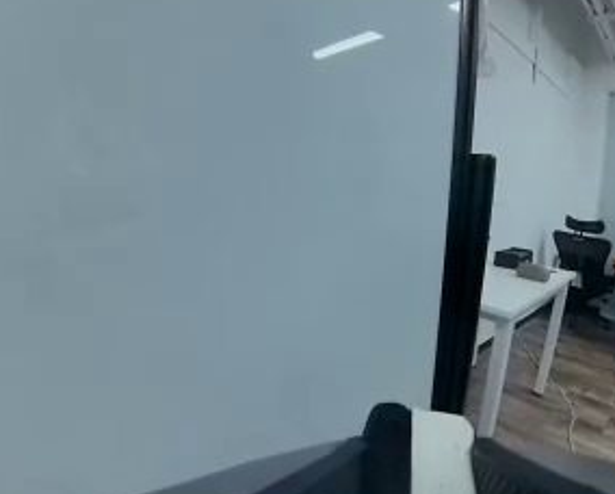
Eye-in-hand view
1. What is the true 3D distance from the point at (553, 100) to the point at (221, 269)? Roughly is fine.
Roughly 10 ft
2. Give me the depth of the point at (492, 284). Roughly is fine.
Roughly 4 ft
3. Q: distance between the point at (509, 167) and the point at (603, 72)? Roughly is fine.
Roughly 6 ft
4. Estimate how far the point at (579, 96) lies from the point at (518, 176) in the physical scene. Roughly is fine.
Roughly 5 ft
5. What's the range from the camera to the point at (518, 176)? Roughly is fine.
Roughly 6 ft
